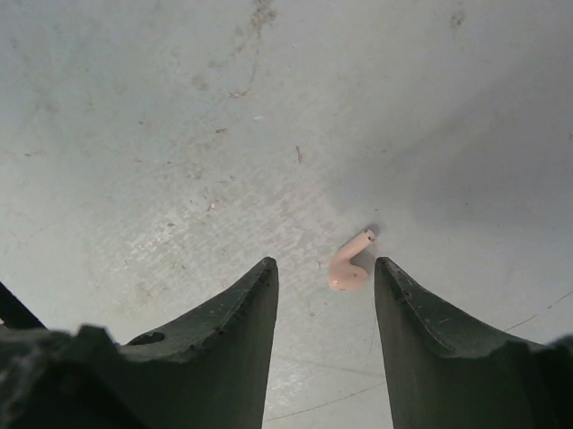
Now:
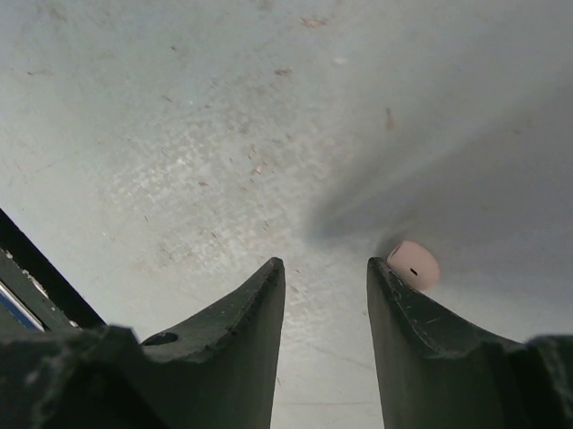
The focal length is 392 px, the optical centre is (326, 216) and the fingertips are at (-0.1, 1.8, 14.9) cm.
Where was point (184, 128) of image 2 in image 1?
[153, 182]
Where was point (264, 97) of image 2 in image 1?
[210, 150]
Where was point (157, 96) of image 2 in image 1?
[130, 159]
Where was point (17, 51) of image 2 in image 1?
[17, 138]
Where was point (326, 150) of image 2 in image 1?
[260, 183]
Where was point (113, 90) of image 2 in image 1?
[96, 160]
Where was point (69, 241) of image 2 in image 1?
[58, 296]
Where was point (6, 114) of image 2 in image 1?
[5, 190]
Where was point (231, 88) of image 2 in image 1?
[186, 146]
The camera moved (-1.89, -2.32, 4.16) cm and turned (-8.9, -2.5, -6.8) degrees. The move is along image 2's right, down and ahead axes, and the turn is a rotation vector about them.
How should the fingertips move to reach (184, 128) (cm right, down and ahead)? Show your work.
Same point in image 1: (153, 182)
Lens distortion: small
With the camera's turn undone = (153, 182) rotated by (8.9, 2.5, 6.8) degrees = (177, 101)
Shift in y = 101 - 128 = -27 px
Pixels from centre = 101 - 216 = -115 px
Depth = (focal length * move down - pixels from centre * move ahead) / shift = (392 * (-2.32) - (-115) * 4.16) / (-27) = (-909.44 - (-478.4)) / (-27) = -431.04 / (-27) = 16.0 cm
Right of the camera = (x - centre x) * depth / focal length = (184 - 326) * 16.0 / 392 = -5.8 cm
Down from the camera = (y - centre y) * depth / focal length = (128 - 216) * 16.0 / 392 = -3.6 cm
Offset = (right, down, depth) - fingertips = (-5.8, -3.6, 16.0) - (-0.1, 1.8, 14.9) = (-5.7, -5.4, 1.1) cm
Would the fingertips close on that exact spot? no
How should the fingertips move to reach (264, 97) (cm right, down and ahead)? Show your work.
Same point in image 1: (210, 150)
Lens distortion: small
With the camera's turn undone = (210, 150) rotated by (8.9, 2.5, 6.8) degrees = (236, 74)
Shift in x = 236 - 264 = -28 px
Pixels from centre = 236 - 326 = -90 px
Depth = (focal length * move right - pixels from centre * move ahead) / shift = (392 * (-1.89) - (-90) * 4.16) / (-28) = (-740.88 - (-374.4)) / (-28) = -366.48 / (-28) = 13.1 cm
Right of the camera = (x - centre x) * depth / focal length = (264 - 326) * 13.1 / 392 = -2.1 cm
Down from the camera = (y - centre y) * depth / focal length = (97 - 216) * 13.1 / 392 = -4.0 cm
Offset = (right, down, depth) - fingertips = (-2.1, -4.0, 13.1) - (-0.1, 1.8, 14.9) = (-2.0, -5.8, -1.8) cm
Would the fingertips close on that exact spot? no
